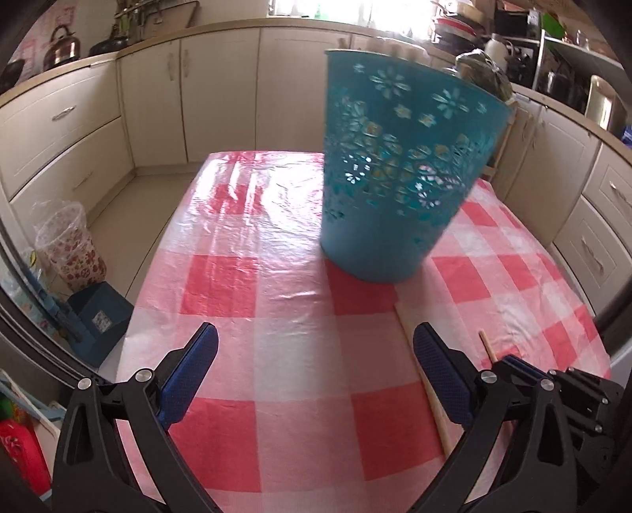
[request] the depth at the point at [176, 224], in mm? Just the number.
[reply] 206
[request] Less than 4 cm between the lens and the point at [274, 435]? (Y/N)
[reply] N
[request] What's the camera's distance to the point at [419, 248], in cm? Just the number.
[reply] 16.8
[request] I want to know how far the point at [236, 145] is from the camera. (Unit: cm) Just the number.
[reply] 105.5
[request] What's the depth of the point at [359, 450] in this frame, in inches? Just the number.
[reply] 4.0
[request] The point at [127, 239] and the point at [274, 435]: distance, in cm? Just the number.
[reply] 101.6
